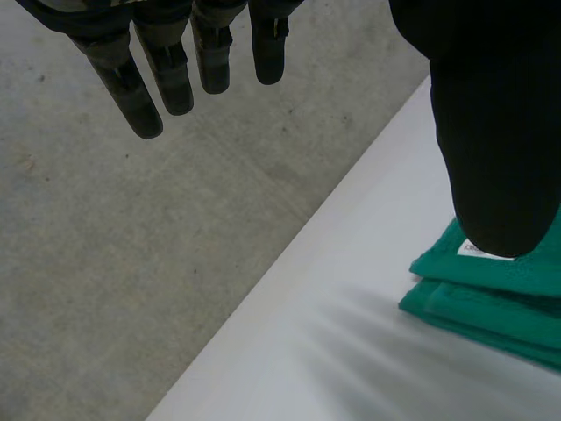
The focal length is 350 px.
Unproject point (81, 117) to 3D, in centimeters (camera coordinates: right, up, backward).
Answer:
(-32.5, 15.7, -55.7)

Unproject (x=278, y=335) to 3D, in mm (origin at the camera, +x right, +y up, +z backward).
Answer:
(-4, -150, -422)

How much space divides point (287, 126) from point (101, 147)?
330 mm

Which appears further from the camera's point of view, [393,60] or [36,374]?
[393,60]

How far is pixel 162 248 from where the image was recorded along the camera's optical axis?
589mm

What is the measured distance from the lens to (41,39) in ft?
1.781

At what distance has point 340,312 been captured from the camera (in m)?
0.357

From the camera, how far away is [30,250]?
529 mm

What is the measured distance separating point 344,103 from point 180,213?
39.6 centimetres

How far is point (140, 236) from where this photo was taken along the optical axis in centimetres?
57.9

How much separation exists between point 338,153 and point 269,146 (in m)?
0.146

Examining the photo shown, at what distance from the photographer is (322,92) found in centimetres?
69.2

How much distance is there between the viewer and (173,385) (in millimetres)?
581

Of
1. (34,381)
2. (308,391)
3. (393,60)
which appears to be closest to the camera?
(308,391)

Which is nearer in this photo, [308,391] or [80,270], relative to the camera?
[308,391]

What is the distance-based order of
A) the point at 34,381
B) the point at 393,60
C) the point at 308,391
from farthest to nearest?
the point at 393,60, the point at 34,381, the point at 308,391

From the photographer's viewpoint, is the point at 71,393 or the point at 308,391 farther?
the point at 71,393

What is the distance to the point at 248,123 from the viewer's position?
0.643m

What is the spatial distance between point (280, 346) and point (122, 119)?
1.470 ft

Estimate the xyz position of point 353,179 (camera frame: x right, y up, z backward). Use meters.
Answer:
(0.135, 0.063, -0.642)

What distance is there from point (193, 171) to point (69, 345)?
13.50 inches

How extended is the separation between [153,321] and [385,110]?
0.616 m

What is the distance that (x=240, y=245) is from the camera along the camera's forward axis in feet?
2.069
